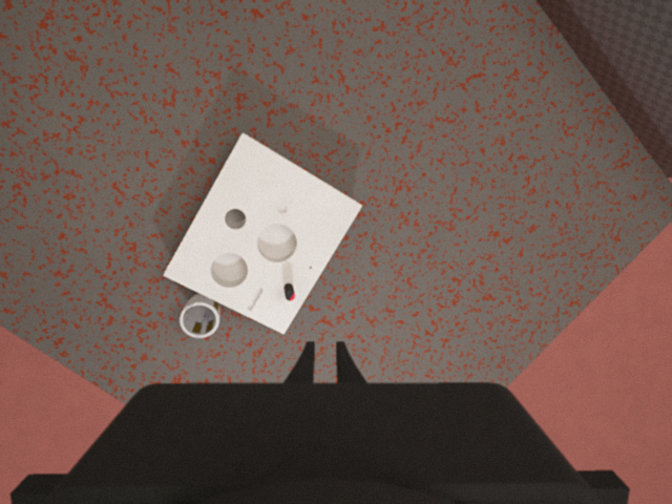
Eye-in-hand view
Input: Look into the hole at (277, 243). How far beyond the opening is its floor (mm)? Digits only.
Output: 20
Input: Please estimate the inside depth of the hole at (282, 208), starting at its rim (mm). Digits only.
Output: 4
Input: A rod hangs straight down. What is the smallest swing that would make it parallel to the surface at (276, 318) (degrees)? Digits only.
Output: 90
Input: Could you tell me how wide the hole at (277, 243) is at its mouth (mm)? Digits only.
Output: 47
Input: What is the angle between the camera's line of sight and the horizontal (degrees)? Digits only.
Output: 73
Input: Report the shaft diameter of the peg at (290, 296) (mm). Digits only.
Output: 12
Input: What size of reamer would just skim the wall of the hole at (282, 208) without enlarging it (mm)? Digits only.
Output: 12
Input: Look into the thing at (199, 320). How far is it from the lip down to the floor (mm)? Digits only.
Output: 58
